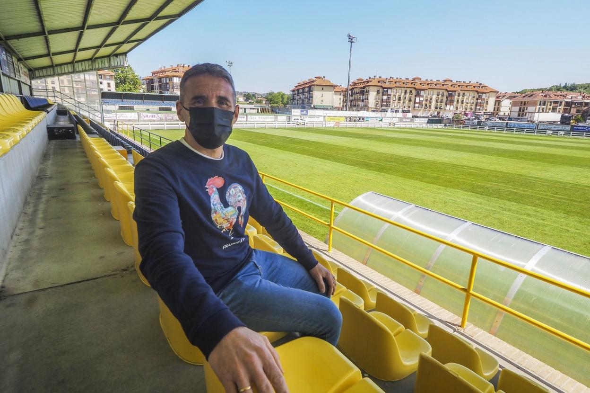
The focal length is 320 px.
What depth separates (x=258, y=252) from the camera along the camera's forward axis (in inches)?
74.5

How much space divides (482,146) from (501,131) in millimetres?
28599

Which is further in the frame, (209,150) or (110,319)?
(110,319)

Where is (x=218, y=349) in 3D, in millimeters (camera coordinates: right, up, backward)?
(-216, -433, -920)

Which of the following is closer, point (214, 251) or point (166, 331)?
point (214, 251)

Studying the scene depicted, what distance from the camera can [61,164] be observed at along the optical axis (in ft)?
28.1

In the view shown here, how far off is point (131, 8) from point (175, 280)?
1550 centimetres

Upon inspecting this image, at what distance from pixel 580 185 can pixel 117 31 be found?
24.1 metres

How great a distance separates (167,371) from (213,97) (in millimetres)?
1582

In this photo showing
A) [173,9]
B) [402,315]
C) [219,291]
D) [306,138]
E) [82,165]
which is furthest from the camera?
[306,138]

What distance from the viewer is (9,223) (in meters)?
3.60

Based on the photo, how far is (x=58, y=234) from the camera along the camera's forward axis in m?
3.96

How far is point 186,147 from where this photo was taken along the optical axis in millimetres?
1612

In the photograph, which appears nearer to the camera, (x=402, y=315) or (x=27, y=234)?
(x=402, y=315)

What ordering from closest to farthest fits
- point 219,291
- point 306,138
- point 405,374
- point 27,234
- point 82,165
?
point 219,291, point 405,374, point 27,234, point 82,165, point 306,138

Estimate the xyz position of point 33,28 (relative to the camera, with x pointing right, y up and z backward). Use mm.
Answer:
(-10533, 6746, -13070)

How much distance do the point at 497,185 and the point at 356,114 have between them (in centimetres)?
4113

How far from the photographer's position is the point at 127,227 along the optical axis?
348cm

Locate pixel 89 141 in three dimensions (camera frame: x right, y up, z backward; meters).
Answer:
(-4.89, 1.30, -7.72)

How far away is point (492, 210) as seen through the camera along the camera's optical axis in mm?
10742

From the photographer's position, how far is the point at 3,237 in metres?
3.20

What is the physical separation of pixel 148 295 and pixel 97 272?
776 mm

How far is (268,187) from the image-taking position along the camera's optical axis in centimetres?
1223
